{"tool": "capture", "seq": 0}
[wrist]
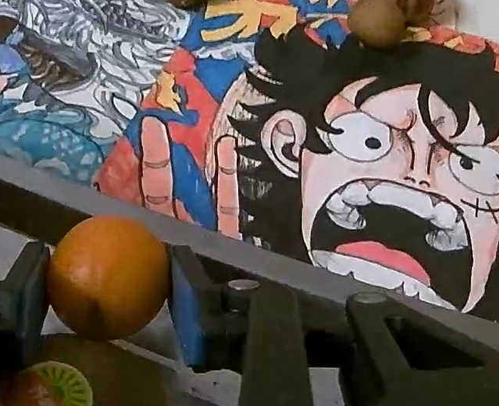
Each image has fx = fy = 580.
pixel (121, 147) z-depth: 22.7 cm
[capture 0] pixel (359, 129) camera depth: 25.2 cm
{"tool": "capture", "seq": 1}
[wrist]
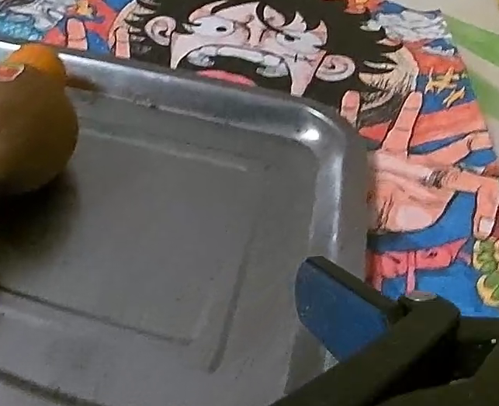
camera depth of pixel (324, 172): 27.2 cm
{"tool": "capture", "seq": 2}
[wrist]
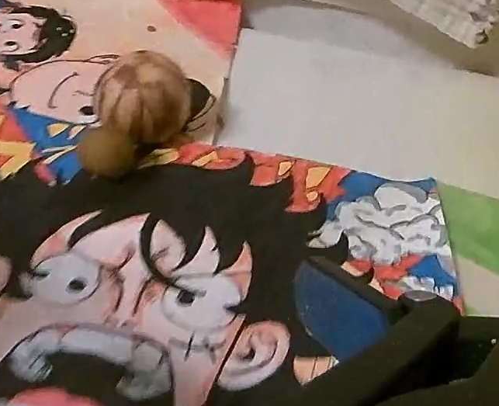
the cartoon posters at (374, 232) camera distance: 28.1 cm
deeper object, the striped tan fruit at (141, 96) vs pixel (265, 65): pixel (265, 65)
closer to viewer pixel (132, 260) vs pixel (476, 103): pixel (132, 260)
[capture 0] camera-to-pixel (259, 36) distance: 28.2 cm
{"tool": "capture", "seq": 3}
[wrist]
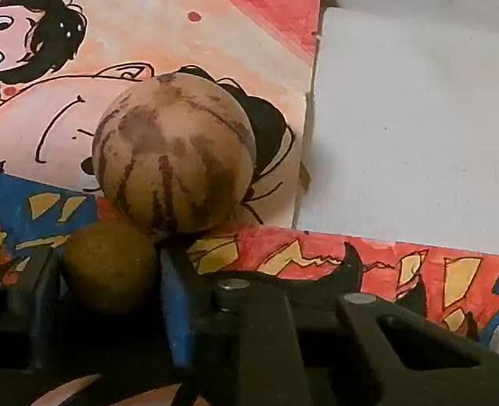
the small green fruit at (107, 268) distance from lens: 14.0 cm
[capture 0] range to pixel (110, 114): 23.5 cm
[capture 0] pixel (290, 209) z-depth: 22.4 cm
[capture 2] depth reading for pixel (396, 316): 10.0 cm
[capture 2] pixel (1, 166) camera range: 27.3 cm
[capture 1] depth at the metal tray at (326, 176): 26.9 cm
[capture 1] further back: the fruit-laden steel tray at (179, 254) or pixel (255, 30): pixel (255, 30)
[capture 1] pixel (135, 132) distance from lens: 27.7 cm
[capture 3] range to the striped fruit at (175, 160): 16.1 cm
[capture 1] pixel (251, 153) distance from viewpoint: 27.9 cm
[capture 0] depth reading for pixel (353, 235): 22.0 cm
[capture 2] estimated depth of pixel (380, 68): 39.9 cm
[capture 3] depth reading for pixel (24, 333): 9.5 cm
